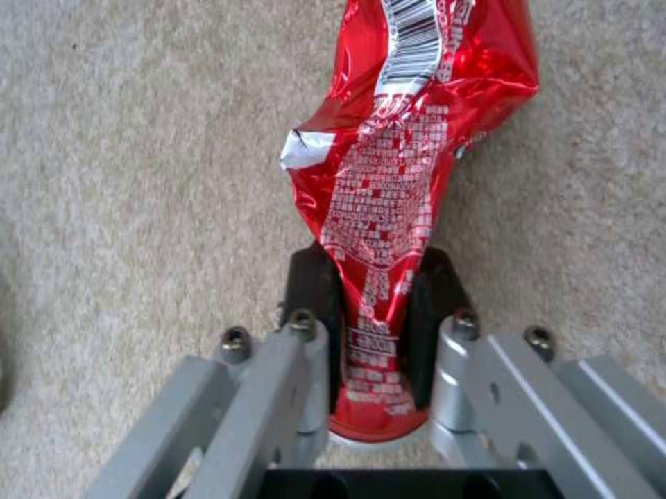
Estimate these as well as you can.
From the viewpoint of this photo, the spot at pixel (168, 270) is 19.8 centimeters away.
By my estimate, the crushed red can located at (399, 172) is 9.9 centimeters from the camera.
Ranking the spot at pixel (28, 157) and the spot at pixel (238, 24) by depth, the farther comes out as the spot at pixel (28, 157).
The depth of the spot at pixel (241, 264) is 17.9 centimeters.
